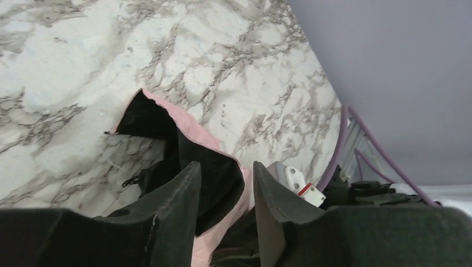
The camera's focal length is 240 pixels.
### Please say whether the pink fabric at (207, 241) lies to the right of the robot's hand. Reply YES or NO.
NO

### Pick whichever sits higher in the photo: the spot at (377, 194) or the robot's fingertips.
In the photo, the robot's fingertips appear higher than the spot at (377, 194).

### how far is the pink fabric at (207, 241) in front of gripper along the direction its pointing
0.016 metres ahead.

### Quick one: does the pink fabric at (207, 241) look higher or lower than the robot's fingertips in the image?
In the image, the pink fabric at (207, 241) appears lower than the robot's fingertips.

